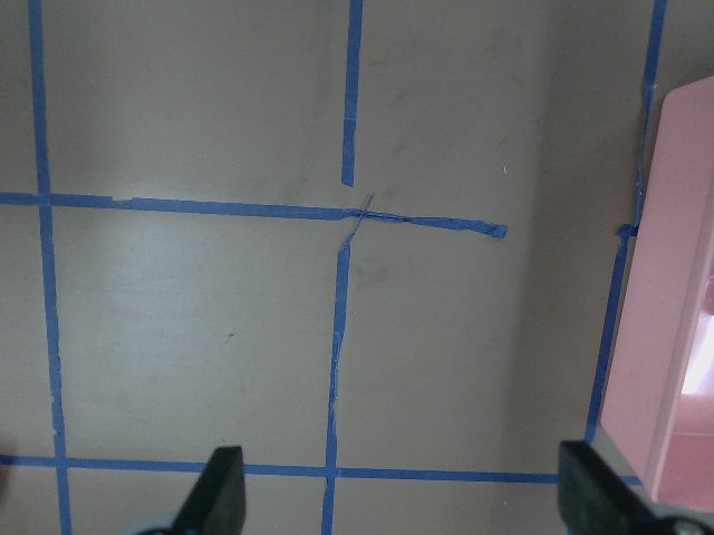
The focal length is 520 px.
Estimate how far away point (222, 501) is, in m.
0.12
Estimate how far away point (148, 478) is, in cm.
47.1
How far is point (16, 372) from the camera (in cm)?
44.6
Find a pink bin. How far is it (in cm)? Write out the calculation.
Position in the image: (658, 412)
Opposite edges: (657, 136), (657, 501)
Size in pixels = 501 − 136 = 365 px
Physical size ≈ 28.3 cm
Distance from the camera = focal length × physical size ÷ size in pixels = 520 × 28.3 ÷ 365 = 40.3 cm
